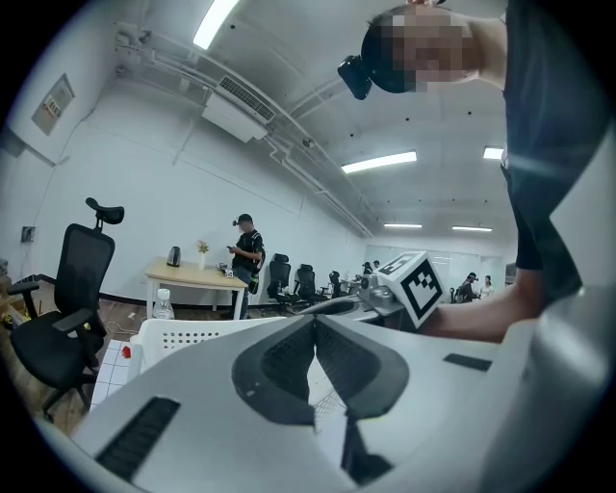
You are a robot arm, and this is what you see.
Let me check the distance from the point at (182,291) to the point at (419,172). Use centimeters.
Measured point to point, the point at (182,291) and the point at (419,172) are 528.7 cm apart.
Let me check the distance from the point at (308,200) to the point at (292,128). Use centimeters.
Measured point to point, the point at (308,200) and the point at (292,128) are 173.5 cm apart.
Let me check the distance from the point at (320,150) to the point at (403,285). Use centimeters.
Measured point to point, the point at (320,150) and the point at (403,285) are 341.3 cm apart.
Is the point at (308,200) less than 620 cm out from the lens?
yes
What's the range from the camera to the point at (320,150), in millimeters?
From the lens, the point at (320,150) is about 2818 mm away.
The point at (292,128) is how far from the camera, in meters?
The point at (292,128) sits 2.274 m from the camera.
